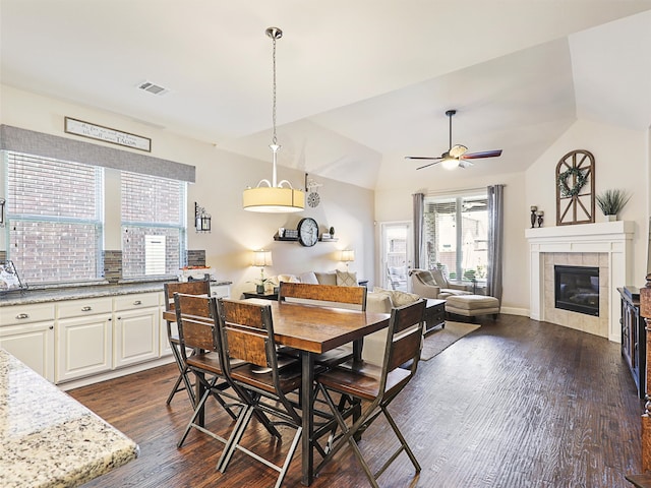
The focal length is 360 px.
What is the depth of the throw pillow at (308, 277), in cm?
651.2
